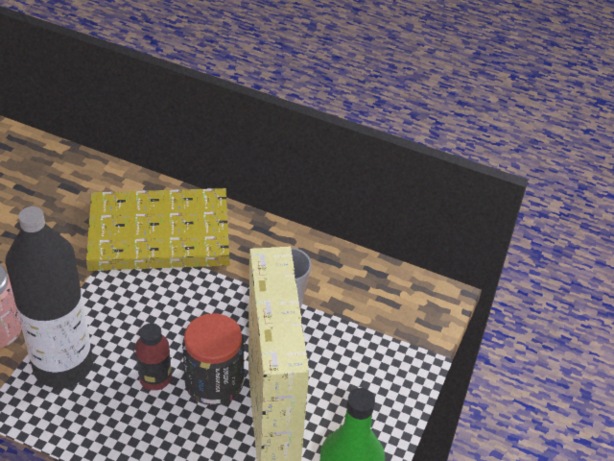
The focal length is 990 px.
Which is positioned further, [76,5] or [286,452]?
[76,5]

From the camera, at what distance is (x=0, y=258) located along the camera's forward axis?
1598 mm

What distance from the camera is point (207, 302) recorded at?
1558mm

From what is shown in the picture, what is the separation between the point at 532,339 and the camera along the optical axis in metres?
2.744

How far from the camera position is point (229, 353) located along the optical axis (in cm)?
135.1

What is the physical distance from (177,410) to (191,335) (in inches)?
4.93

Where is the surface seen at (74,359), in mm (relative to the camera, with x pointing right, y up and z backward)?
(-328, -182, -1401)

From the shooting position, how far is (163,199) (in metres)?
1.675

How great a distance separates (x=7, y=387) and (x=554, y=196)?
2.128 m

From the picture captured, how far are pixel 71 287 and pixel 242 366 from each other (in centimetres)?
26.4

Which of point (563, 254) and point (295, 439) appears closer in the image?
point (295, 439)

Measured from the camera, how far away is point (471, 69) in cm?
358.2

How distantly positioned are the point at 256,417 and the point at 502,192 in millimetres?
579

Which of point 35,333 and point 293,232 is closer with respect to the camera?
point 35,333

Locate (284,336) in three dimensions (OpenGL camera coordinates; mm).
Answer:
(-27, -126, -1180)

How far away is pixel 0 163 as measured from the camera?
175.1 centimetres

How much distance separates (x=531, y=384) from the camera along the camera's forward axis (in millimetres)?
2639

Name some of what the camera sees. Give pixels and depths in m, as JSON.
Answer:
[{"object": "bottle", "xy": [153, 357], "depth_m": 1.384}]
